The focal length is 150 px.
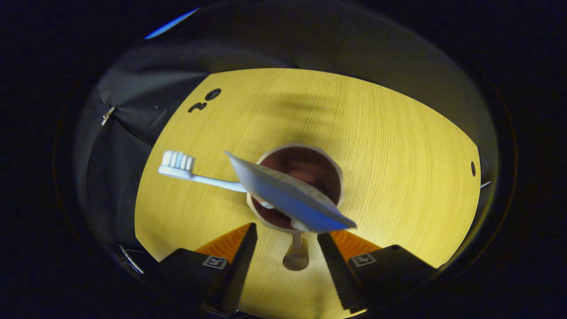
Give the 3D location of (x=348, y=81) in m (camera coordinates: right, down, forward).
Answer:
(0.153, -0.222, 0.260)

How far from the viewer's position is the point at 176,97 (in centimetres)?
41.0

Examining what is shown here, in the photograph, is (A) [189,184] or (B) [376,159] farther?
(A) [189,184]

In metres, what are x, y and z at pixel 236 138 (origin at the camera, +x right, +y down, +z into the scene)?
(-0.090, -0.055, 0.258)

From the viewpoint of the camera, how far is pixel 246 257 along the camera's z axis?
8.8 centimetres

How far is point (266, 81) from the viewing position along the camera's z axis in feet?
0.982

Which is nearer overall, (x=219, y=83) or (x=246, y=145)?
(x=246, y=145)

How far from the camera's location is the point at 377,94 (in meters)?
0.237

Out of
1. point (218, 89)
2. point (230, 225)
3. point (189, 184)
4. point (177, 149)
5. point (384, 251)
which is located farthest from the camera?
point (218, 89)

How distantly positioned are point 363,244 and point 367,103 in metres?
0.283

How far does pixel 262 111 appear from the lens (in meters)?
0.269

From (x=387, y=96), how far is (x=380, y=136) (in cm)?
14.1

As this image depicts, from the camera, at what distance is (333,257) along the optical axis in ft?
0.281

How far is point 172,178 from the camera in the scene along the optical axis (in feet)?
0.843

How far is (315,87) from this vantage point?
10.56 inches

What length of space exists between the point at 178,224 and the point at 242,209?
172mm

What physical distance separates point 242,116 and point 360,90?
27.0cm

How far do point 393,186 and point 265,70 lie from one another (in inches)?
17.11

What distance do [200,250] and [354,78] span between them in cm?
43.5

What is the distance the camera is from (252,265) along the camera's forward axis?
7.12 inches

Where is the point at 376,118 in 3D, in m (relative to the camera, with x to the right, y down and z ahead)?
(0.179, -0.099, 0.222)

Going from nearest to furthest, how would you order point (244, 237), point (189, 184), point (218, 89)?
point (244, 237) < point (189, 184) < point (218, 89)
